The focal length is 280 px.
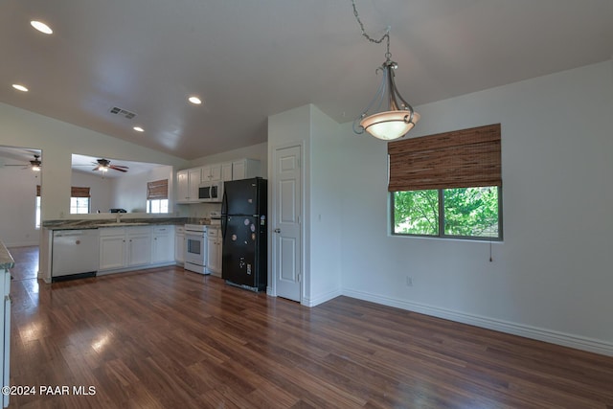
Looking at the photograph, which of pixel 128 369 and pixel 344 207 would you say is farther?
pixel 344 207

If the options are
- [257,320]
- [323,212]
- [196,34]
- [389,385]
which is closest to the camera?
[389,385]

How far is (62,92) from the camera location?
4.04 m

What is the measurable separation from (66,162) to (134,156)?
1.13 metres

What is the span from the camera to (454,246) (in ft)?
10.5

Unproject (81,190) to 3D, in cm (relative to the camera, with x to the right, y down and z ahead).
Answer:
(-799, -51, 1005)

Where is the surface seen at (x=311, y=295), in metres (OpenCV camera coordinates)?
(0.07, 1.17, 3.65)

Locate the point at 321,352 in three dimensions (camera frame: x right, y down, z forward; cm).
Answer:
(13, 129, 246)

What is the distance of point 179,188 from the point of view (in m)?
6.49

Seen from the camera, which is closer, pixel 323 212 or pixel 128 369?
pixel 128 369

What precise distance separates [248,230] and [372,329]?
227 centimetres

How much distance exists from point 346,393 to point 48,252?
17.7 ft

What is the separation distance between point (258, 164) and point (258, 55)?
247cm

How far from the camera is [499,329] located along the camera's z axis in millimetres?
2896

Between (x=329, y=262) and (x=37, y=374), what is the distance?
9.86 feet

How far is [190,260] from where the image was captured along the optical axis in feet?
18.7

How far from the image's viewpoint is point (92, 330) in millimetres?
2865

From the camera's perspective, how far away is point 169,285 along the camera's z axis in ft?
15.0

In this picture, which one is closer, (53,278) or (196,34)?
(196,34)

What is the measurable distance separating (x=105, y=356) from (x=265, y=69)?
3.06 m

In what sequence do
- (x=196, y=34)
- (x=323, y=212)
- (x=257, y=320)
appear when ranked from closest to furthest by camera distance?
(x=196, y=34) < (x=257, y=320) < (x=323, y=212)

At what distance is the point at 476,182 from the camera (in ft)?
9.99

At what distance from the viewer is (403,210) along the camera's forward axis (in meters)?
3.67
